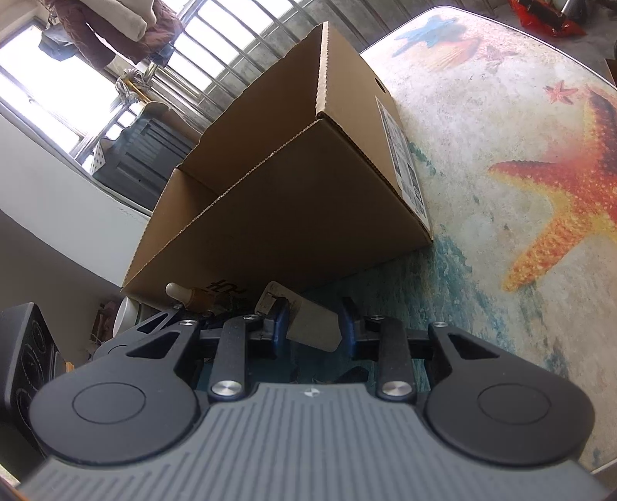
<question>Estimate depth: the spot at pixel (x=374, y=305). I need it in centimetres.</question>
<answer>Around 18.3 cm.</answer>
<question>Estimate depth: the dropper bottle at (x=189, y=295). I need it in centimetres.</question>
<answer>Around 19.5 cm.</answer>
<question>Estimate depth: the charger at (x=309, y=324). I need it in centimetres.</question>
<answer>Around 15.1 cm.</answer>
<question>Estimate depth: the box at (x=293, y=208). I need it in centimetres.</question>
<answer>Around 14.9 cm.</answer>
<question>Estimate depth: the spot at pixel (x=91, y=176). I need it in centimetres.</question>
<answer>Around 90.3 cm.</answer>
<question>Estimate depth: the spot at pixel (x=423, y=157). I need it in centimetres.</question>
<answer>Around 21.5 cm.</answer>
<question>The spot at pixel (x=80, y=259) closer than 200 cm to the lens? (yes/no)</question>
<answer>Yes</answer>
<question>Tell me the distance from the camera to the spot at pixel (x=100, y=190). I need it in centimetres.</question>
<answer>Estimated at 87.1 cm.</answer>
